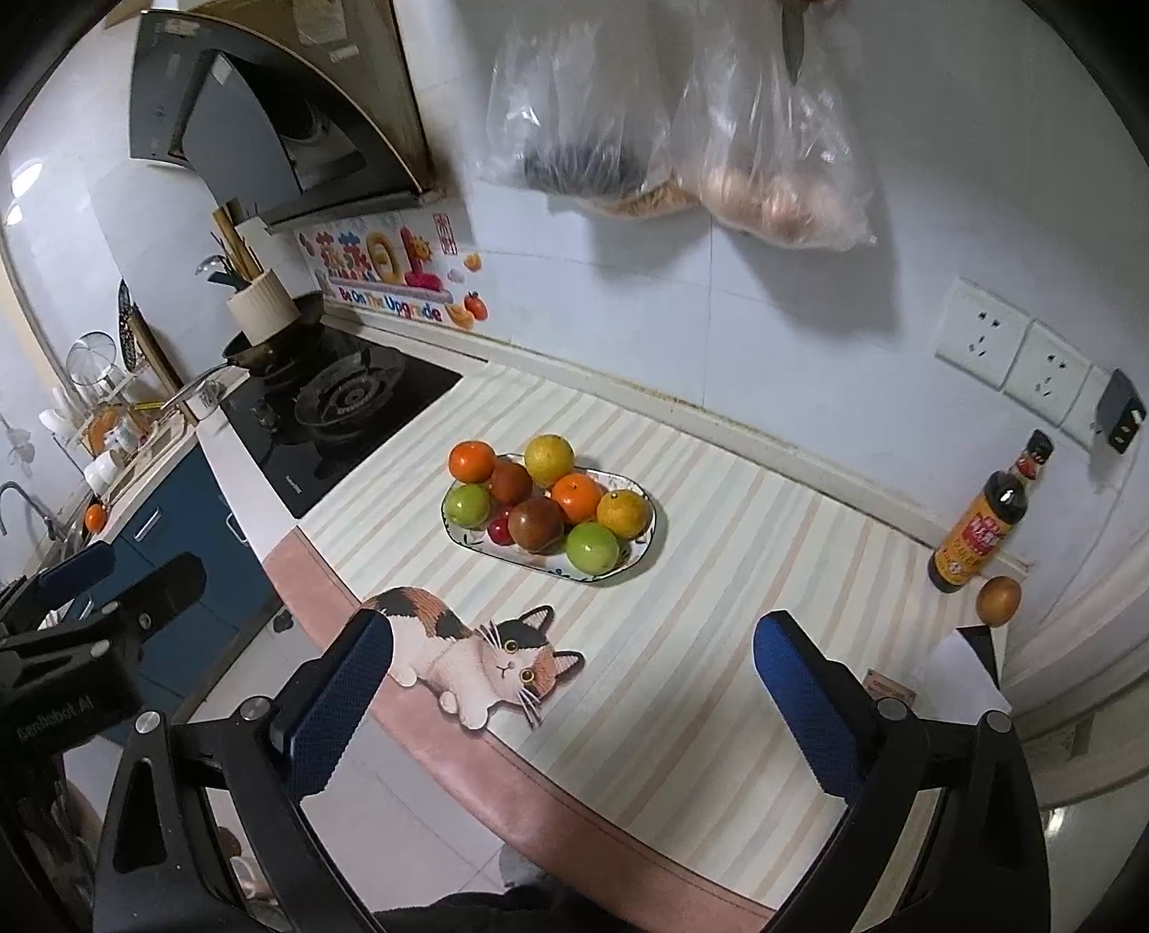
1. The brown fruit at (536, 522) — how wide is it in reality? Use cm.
6.5
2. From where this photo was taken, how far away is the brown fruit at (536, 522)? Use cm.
49.1
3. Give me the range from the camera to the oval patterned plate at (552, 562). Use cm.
51.3
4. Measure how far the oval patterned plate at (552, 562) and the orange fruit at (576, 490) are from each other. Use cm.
8.8
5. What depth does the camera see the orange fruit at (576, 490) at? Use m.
0.522
